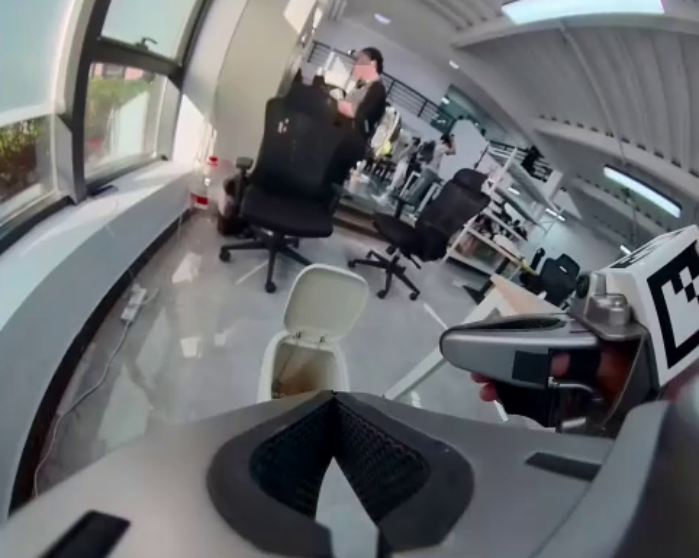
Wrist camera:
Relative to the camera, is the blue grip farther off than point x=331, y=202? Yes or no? blue grip not visible
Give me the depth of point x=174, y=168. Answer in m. 1.13 m
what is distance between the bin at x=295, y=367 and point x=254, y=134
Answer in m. 1.50 m
